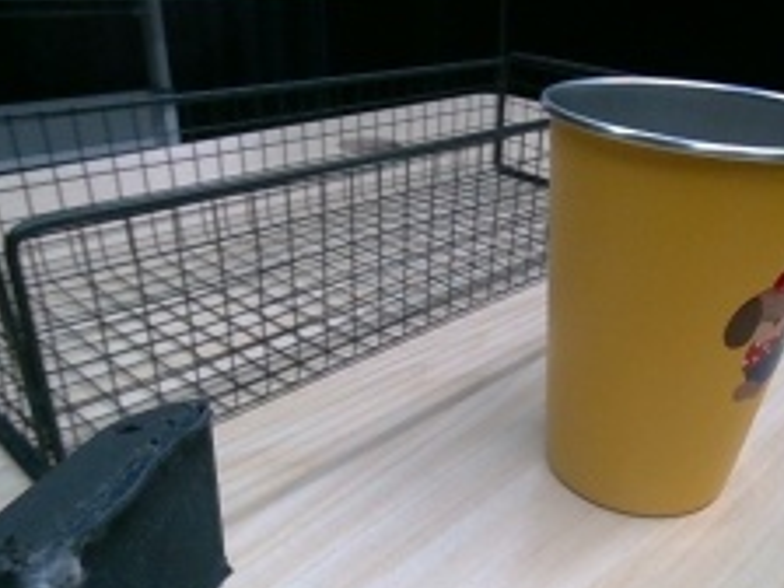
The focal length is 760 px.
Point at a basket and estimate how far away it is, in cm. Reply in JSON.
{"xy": [169, 243], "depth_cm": 38.9}
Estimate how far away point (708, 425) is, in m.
0.206
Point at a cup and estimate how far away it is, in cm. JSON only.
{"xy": [687, 295], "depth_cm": 18.2}
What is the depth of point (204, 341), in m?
0.301
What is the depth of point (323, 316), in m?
0.326
